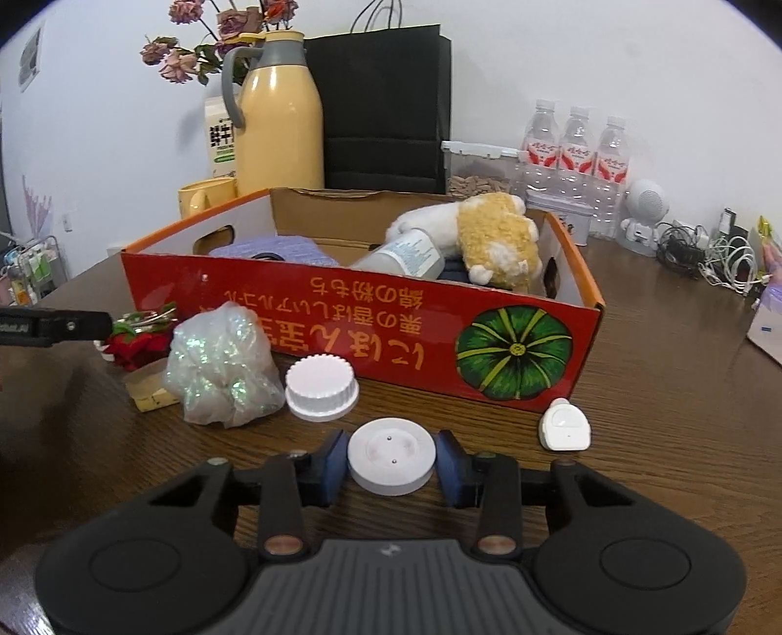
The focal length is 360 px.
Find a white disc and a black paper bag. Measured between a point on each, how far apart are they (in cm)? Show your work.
White disc: at (392, 453), depth ≈ 13.9 cm
Black paper bag: at (384, 84), depth ≈ 45.3 cm
Offset across the image ≈ 45.7 cm
Depth offset = 45.3 − 13.9 = 31.4 cm
Total distance = √(offset across the image² + depth offset²) = √(45.7² + 31.4²) = 55.4 cm
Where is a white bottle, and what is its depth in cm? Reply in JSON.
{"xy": [612, 157], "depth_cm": 45.0}
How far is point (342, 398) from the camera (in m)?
0.185
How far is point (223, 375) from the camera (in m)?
0.152
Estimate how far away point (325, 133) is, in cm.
52.7
